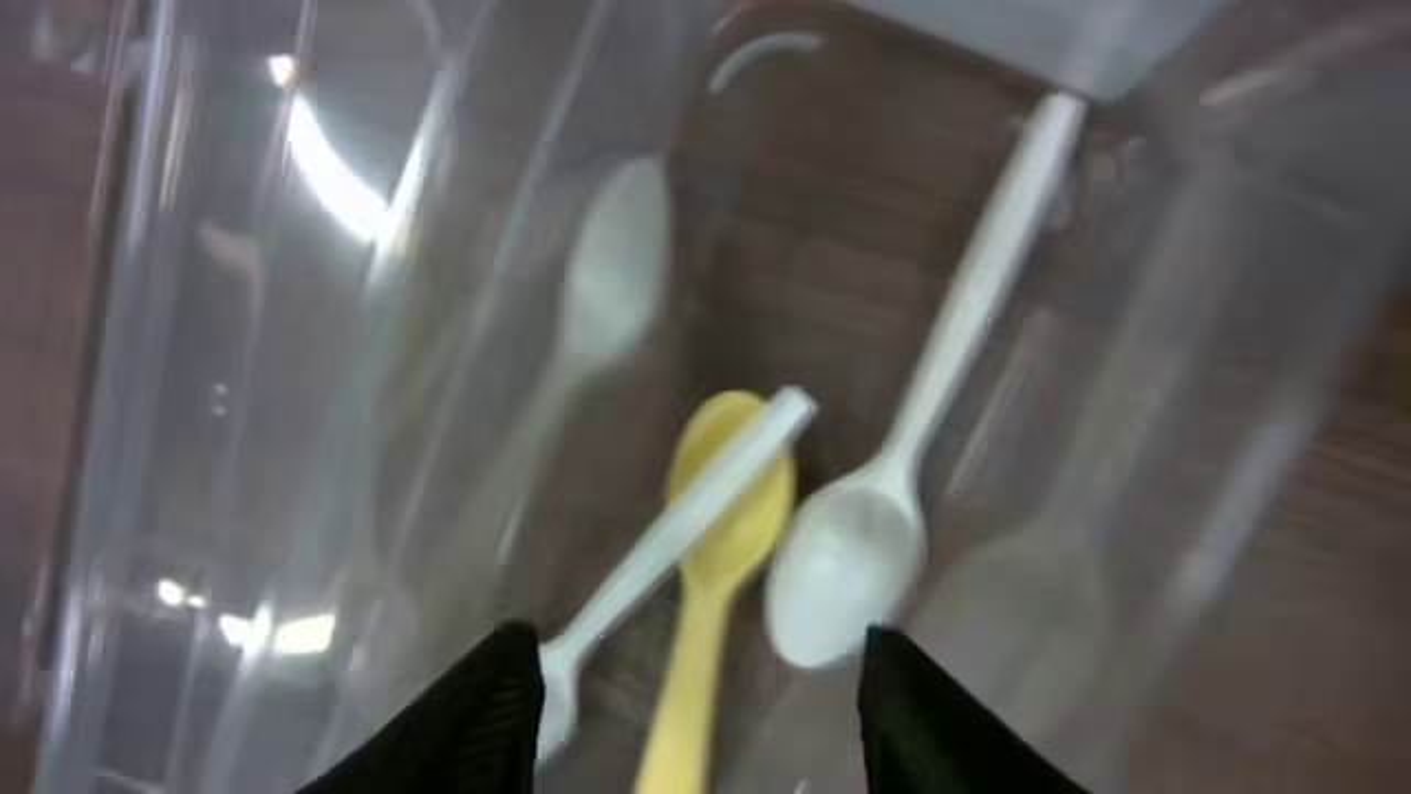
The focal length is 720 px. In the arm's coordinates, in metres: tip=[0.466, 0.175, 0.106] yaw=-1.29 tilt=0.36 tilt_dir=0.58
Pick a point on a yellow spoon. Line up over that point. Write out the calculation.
Yellow spoon: pixel (717, 530)
Spot straight below the gripper: (743, 491)
Offset right in the image ≈ -0.006 m
Offset up in the image ≈ -0.012 m
Image right, in the arm's axes = (cos(yaw), sin(yaw)) = (cos(-1.29), sin(-1.29)) = (0.277, -0.961)
Image up, in the arm's axes = (-sin(yaw), cos(yaw)) = (0.961, 0.277)
Move = offset right × image right + offset up × image up = -0.006 × (0.277, -0.961) + (-0.012) × (0.961, 0.277) = (-0.013, 0.002) m
New position = tip + move = (0.466, 0.175) + (-0.013, 0.002) = (0.453, 0.177) m
Length of the move = √((-0.013)² + 0.002²) = 0.013 m
Lined up to begin with (within 0.02 m)? 0.013 < 0.02, so yes
